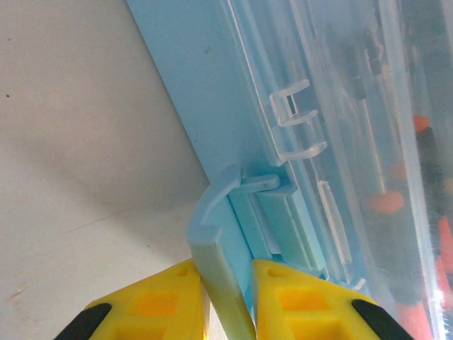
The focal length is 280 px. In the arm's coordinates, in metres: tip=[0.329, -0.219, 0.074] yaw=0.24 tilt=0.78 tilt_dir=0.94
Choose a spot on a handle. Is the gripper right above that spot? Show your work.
Handle: pixel (216, 269)
Where the gripper would land: (231, 273)
Offset right in the picture ≈ -0.016 m
Offset up in the picture ≈ 0.008 m
Picture right, in the arm's axes = (cos(yaw), sin(yaw)) = (cos(0.24), sin(0.24)) = (0.971, 0.238)
Picture up, in the arm's axes = (-sin(yaw), cos(yaw)) = (-0.238, 0.971)
Move = offset right × picture right + offset up × picture up = -0.016 × (0.971, 0.238) + 0.008 × (-0.238, 0.971) = (-0.017, 0.004) m
Goal = tip + move = (0.329, -0.219) + (-0.017, 0.004) = (0.312, -0.215) m
Length of the move = √((-0.017)² + 0.004²) = 0.017 m
Lined up (within 0.02 m)? 0.017 < 0.02, so yes
